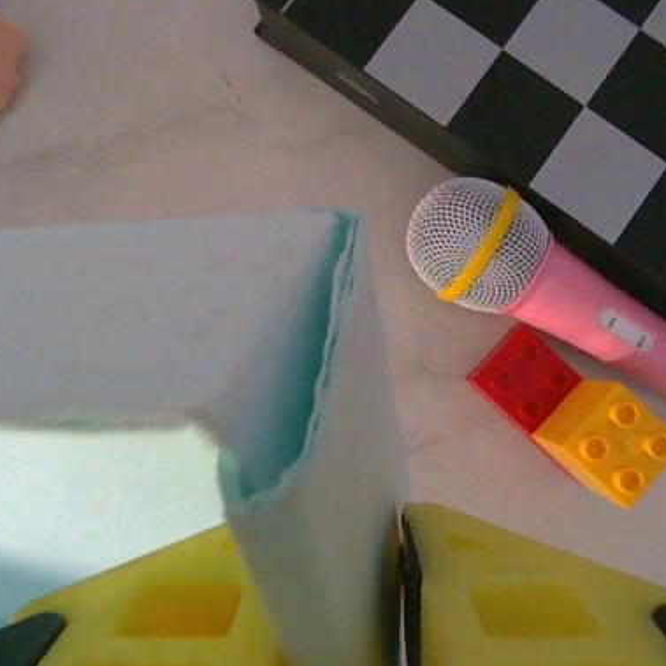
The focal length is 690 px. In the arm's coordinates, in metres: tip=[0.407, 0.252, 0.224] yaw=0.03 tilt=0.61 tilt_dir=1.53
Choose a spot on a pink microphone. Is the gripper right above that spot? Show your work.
Pink microphone: pixel (582, 317)
Where the gripper would land: (356, 538)
Offset right in the picture ≈ 0.097 m
Offset up in the picture ≈ 0.044 m
Picture right, in the arm's axes = (cos(yaw), sin(yaw)) = (cos(0.03), sin(0.03)) = (1.000, 0.030)
Picture up, in the arm's axes = (-sin(yaw), cos(yaw)) = (-0.030, 1.000)
Move = offset right × picture right + offset up × picture up = 0.097 × (1.000, 0.030) + 0.044 × (-0.030, 1.000) = (0.096, 0.047) m
Target = tip + move = (0.407, 0.252) + (0.096, 0.047) = (0.503, 0.299) m
Length of the move = √(0.096² + 0.047²) = 0.107 m
Lined up (within 0.02 m)? 0.107 ≥ 0.02, so no
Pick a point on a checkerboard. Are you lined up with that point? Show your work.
Checkerboard: pixel (635, 48)
Where the gripper would land: (356, 538)
Offset right in the picture ≈ 0.122 m
Offset up in the picture ≈ 0.150 m
Picture right, in the arm's axes = (cos(yaw), sin(yaw)) = (cos(0.03), sin(0.03)) = (1.000, 0.030)
Picture up, in the arm's axes = (-sin(yaw), cos(yaw)) = (-0.030, 1.000)
Move = offset right × picture right + offset up × picture up = 0.122 × (1.000, 0.030) + 0.150 × (-0.030, 1.000) = (0.117, 0.154) m
Target = tip + move = (0.407, 0.252) + (0.117, 0.154) = (0.524, 0.406) m
Length of the move = √(0.117² + 0.154²) = 0.193 m
Lined up (within 0.02 m)? 0.193 ≥ 0.02, so no
